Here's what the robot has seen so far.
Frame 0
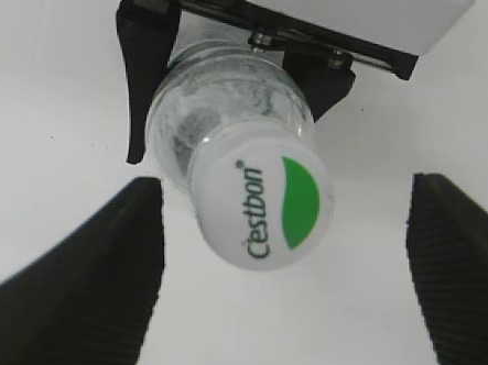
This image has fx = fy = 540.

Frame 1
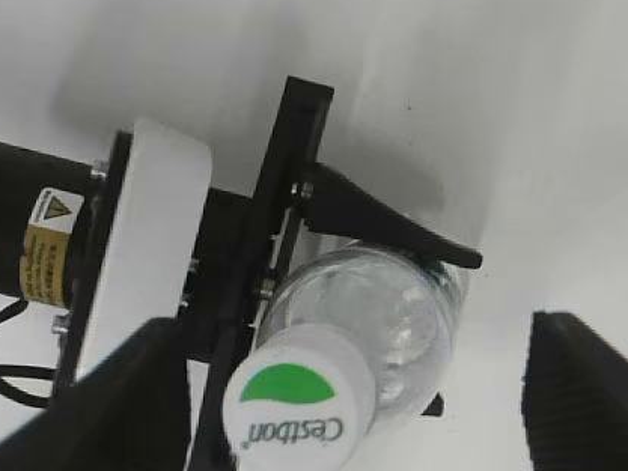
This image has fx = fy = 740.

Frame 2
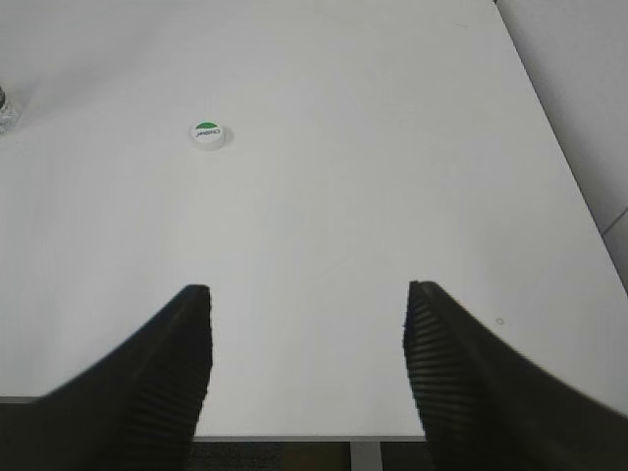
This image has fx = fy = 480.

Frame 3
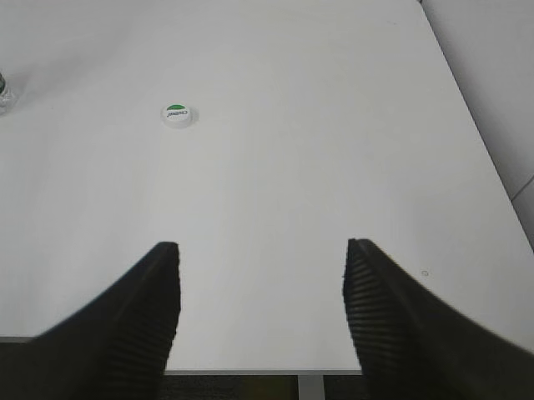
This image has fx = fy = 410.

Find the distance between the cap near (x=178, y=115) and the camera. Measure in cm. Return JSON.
{"answer_cm": 49.6}
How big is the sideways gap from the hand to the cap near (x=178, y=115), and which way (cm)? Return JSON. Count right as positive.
{"right_cm": -9.7}
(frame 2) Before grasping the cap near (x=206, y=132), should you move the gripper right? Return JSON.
{"answer": false}
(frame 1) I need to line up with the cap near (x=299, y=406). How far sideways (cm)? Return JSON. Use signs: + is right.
{"right_cm": -1.2}
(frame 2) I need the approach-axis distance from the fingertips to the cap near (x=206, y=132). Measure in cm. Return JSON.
{"answer_cm": 39.1}
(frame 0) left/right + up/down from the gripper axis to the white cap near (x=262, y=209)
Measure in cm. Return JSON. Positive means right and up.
{"right_cm": -0.6, "up_cm": 0.7}
